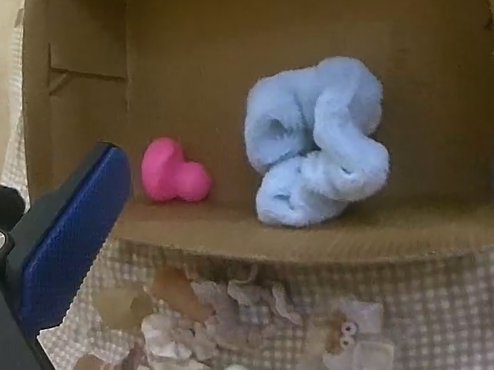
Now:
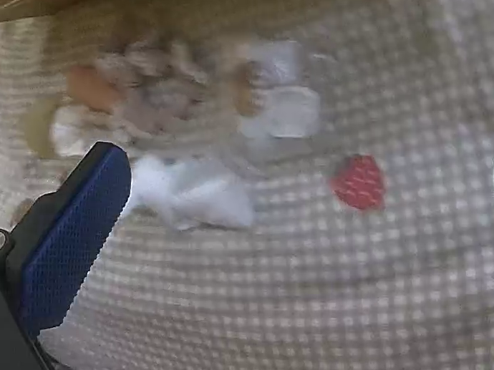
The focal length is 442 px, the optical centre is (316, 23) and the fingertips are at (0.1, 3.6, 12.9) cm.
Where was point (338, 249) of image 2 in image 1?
out of view
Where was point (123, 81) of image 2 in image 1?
[218, 306]
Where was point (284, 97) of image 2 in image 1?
[367, 347]
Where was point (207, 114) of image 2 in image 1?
[293, 340]
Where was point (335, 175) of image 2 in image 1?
out of view
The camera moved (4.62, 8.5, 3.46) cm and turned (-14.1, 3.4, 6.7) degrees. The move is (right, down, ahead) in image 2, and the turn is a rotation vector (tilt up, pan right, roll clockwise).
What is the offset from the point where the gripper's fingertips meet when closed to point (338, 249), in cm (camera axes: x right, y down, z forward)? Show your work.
In image 1: out of view, so can't triangulate
Depth ≈ 16.6 cm
Right of the camera ≈ 0.9 cm
Down from the camera ≈ 9.4 cm
From the fingertips = (right, down, depth) − fingertips = (0.9, 9.4, 16.6) − (0.1, 3.6, 12.9) = (0.8, 5.8, 3.7) cm
Between the fingers? no
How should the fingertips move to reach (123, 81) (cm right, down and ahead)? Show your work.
In image 1: (218, 306)
Lens distortion: large, but it mostly cancels out here
Corrected for the turn = (218, 306) rotated by (14.1, -3.4, -6.7) degrees = (228, 183)
Parallax in x = 228 − 123 = 105 px
Pixels from centre = 228 − 316 = -88 px
Depth = (focal length × move right − pixels from centre × move ahead) ÷ parallax = (442 × 4.62 − (-88) × 3.46) ÷ 105 = (2042.04 − (-304.48)) ÷ 105 = 2346.52 ÷ 105 = 22.3 cm
Right of the camera ≈ -10.5 cm
Down from the camera ≈ 3.2 cm
From the fingertips = (right, down, depth) − fingertips = (-10.5, 3.2, 22.3) − (0.1, 3.6, 12.9) = (-10.6, -0.4, 9.4) cm
Between the fingers? no
